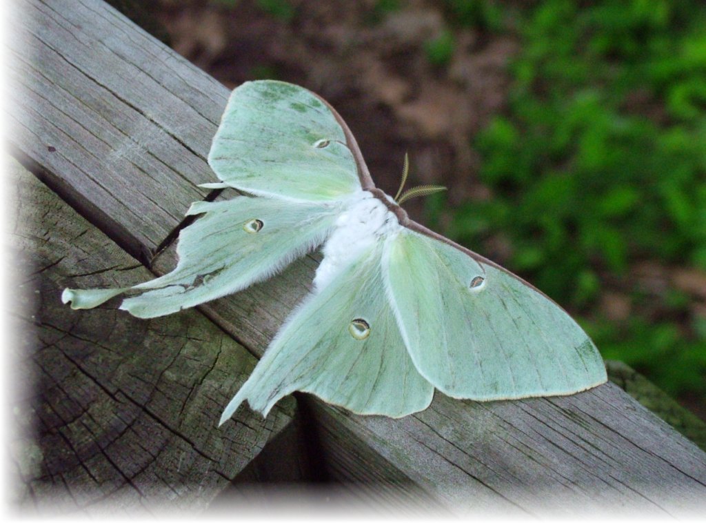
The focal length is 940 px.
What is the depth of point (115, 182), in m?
0.229
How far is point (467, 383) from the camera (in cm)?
21.1
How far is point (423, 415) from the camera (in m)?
0.208
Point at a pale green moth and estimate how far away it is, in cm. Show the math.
Pixel: (362, 275)
Edge pixels: (210, 186), (579, 390)
Span in the image = sqrt((579 - 210)^2 + (390 - 186)^2) = 422 px
Actual span: about 10.0 cm
Distance from the camera = focal length * actual span / span in the image = 940 * 10.0 / 422 = 22.3 cm
